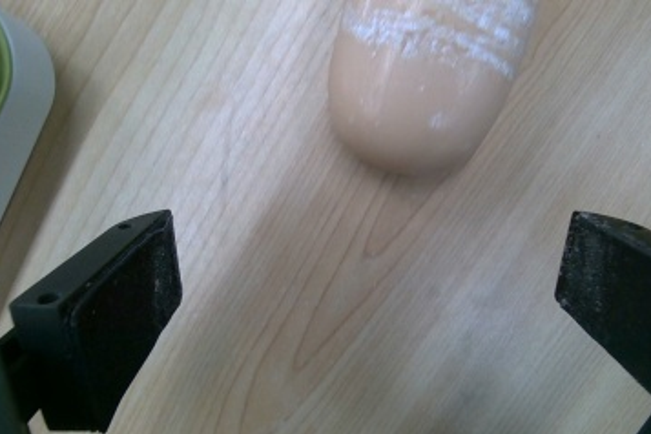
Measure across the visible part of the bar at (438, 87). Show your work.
Actual size ≈ 5.4 cm
Edge pixels: (329, 87), (509, 87)
Apparent size = 509 − 329 = 180 px
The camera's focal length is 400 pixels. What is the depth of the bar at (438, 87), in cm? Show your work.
Depth = focal length × actual size ÷ apparent size = 400 × 5.4 ÷ 180 = 12.0 cm
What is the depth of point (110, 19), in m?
0.139
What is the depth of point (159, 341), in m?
0.149
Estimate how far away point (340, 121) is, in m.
0.126
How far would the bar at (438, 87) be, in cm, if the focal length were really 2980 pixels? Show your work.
Depth = focal length × actual size ÷ apparent size = 2980 × 5.4 ÷ 180 = 89.4 cm
